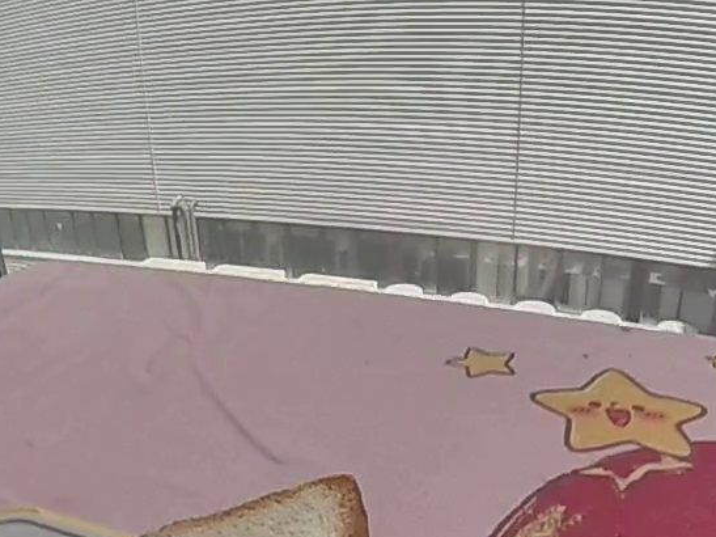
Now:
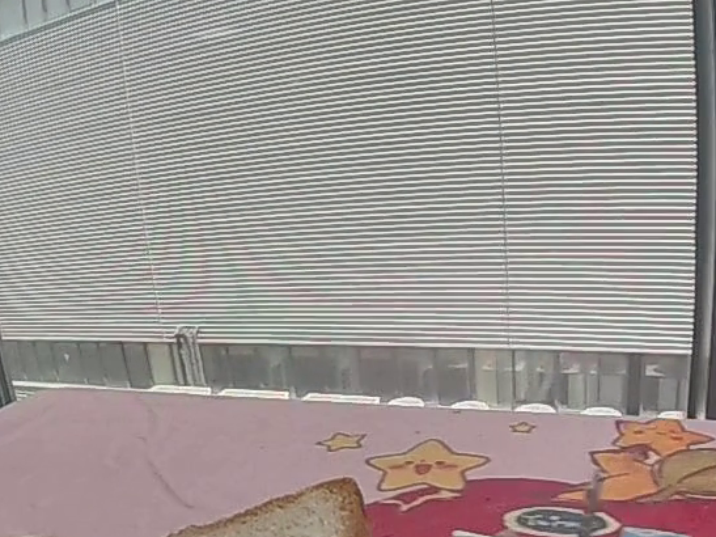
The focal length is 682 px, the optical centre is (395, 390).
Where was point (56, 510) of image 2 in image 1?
[63, 455]
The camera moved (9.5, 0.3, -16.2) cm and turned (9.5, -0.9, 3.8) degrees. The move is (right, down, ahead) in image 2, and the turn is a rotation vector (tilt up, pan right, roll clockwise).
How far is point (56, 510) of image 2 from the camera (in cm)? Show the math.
Match in image 1: (63, 455)
Lens distortion: too large to triangulate
Estimated depth: about 44.3 cm
